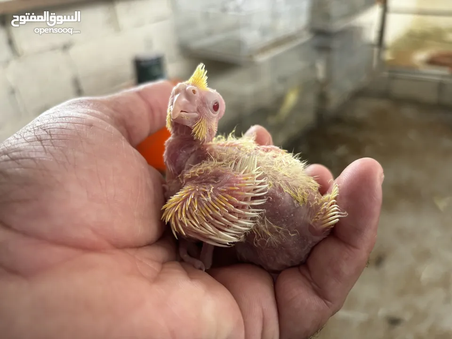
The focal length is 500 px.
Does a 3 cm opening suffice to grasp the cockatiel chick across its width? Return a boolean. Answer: False
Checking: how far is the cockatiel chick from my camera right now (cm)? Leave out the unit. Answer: 18.1
